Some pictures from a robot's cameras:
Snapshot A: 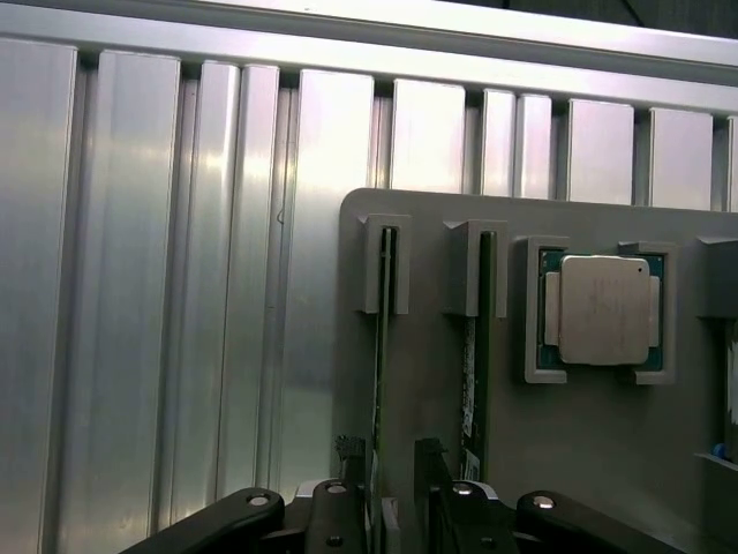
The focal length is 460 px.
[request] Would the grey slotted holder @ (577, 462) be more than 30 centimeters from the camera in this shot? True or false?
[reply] False
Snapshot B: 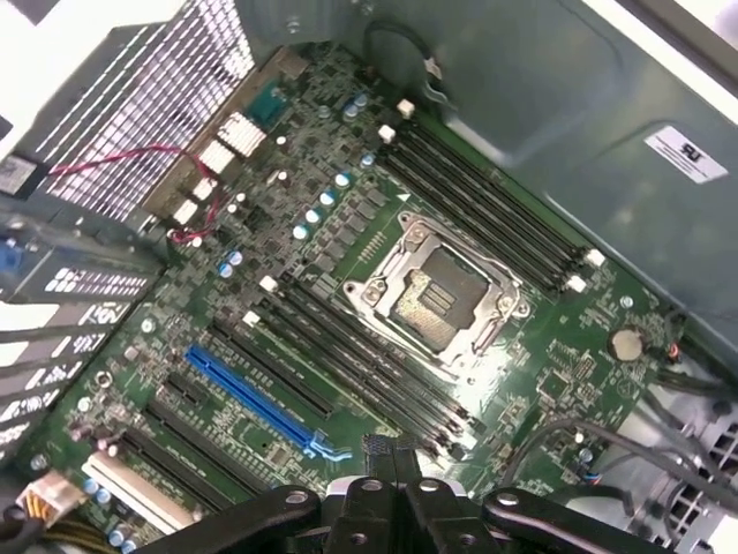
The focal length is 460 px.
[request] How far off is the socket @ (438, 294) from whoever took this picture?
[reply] About 28.4 centimeters
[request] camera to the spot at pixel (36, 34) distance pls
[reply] About 13.0 centimeters
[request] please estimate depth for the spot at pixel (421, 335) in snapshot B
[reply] About 28.2 centimeters
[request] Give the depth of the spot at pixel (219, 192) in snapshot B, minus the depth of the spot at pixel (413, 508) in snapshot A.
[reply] 10.2 centimeters
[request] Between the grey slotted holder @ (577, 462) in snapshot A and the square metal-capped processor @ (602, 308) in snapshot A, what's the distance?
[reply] About 6.6 centimeters
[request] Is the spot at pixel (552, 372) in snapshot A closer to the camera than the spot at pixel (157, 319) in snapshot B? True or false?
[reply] True
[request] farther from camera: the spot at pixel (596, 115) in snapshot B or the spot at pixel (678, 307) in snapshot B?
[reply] The spot at pixel (678, 307) in snapshot B
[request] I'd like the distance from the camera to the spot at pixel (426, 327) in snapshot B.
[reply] About 28.1 centimeters
